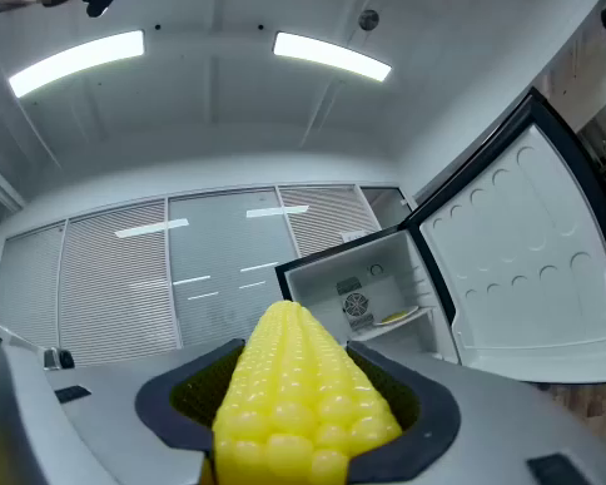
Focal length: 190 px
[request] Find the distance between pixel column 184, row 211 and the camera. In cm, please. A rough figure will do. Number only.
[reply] 157
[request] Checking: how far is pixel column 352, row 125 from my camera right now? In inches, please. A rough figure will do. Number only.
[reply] 108
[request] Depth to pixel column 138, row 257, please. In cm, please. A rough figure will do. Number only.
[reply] 126
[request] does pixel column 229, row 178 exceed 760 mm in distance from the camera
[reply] yes
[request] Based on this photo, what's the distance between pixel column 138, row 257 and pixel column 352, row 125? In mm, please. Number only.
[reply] 3276
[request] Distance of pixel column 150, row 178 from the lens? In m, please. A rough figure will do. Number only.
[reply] 1.61
